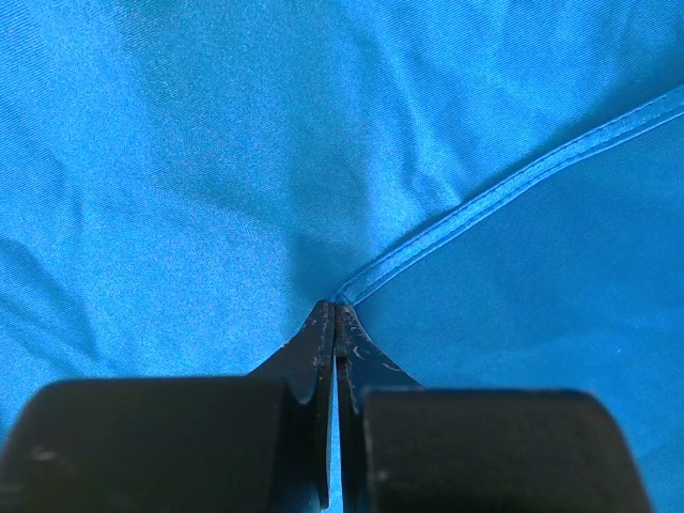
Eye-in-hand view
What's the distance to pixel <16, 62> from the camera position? 120 millimeters
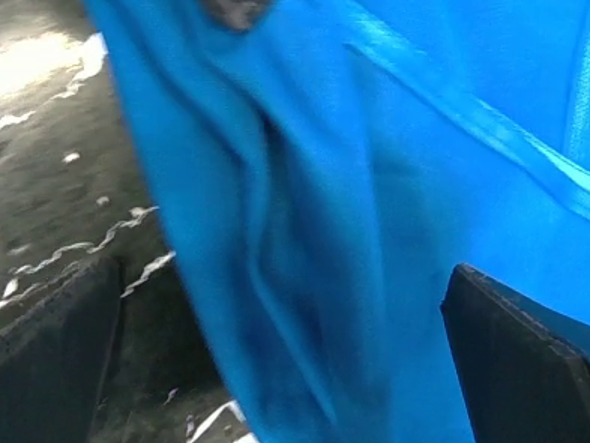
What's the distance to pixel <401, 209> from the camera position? 173 millimeters
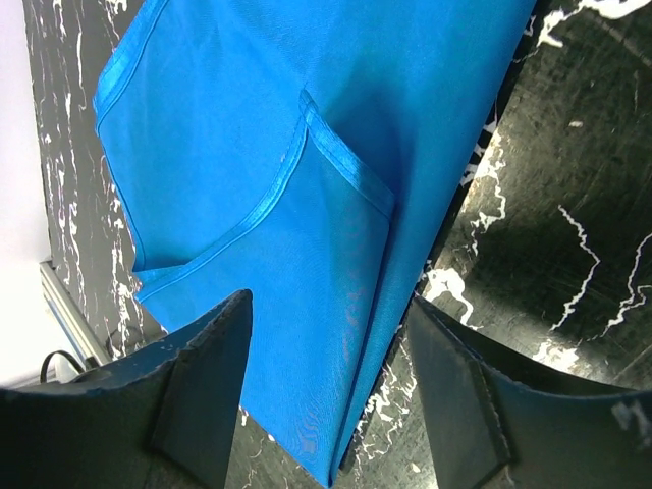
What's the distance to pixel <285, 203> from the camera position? 210 millimeters
